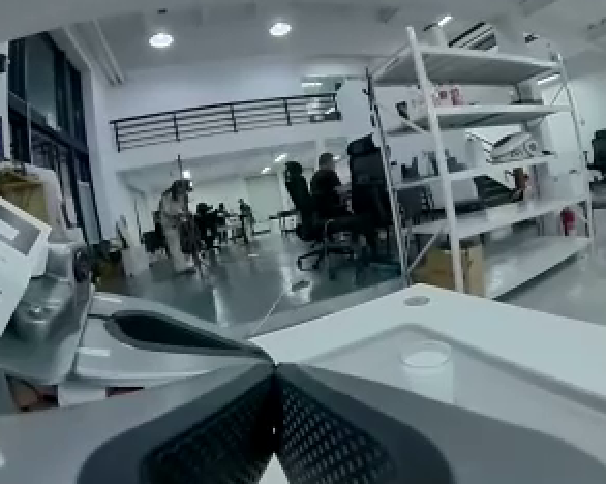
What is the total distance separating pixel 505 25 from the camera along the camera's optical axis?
8.171 ft

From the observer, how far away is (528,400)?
0.810ft

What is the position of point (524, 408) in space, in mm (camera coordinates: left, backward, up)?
(-204, -240, -155)

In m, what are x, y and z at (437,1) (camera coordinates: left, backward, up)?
(-1.181, -2.151, 2.040)

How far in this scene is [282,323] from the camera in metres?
1.985

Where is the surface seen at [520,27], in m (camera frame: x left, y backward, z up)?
(-2.279, -2.470, 2.164)

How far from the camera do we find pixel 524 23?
2.547 metres

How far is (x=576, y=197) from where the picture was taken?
7.003 ft

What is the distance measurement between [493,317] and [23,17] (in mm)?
2655

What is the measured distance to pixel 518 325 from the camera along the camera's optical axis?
0.419 meters

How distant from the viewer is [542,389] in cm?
25.2

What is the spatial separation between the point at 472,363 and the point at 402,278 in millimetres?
1882

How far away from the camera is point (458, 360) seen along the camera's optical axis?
0.348 meters

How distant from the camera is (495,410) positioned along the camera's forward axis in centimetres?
25.1
